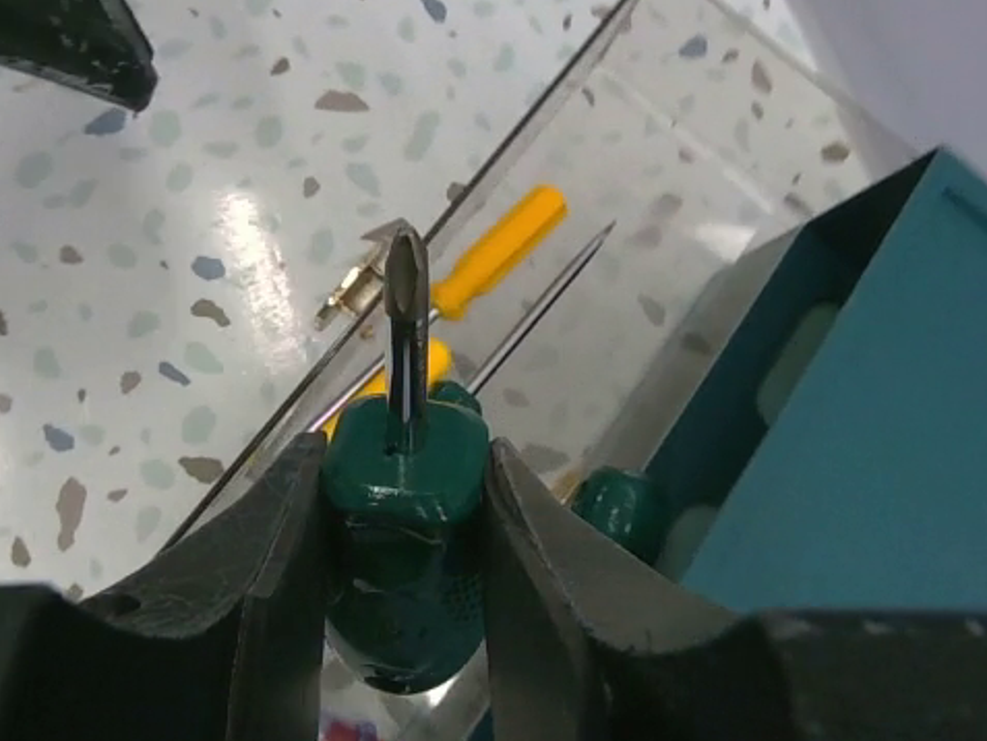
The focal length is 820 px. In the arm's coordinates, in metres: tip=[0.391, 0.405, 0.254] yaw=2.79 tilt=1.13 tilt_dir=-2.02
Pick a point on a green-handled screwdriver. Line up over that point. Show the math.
Green-handled screwdriver: pixel (402, 539)
Spot straight below the gripper: (406, 452)
Gap right in the picture ≈ -0.006 m
Gap up in the picture ≈ -0.016 m
Picture right, in the arm's axes = (cos(yaw), sin(yaw)) = (cos(2.79), sin(2.79)) = (-0.939, 0.344)
Picture up, in the arm's axes = (-sin(yaw), cos(yaw)) = (-0.344, -0.939)
Move = gap right · picture right + gap up · picture up = -0.006 · (-0.939, 0.344) + (-0.016) · (-0.344, -0.939) = (0.011, 0.013) m
Target = tip + move = (0.391, 0.405) + (0.011, 0.013) = (0.402, 0.418) m
Length of the move = √(0.011² + 0.013²) = 0.017 m
Lined up already (within 0.02 m)? 0.017 < 0.02, so yes
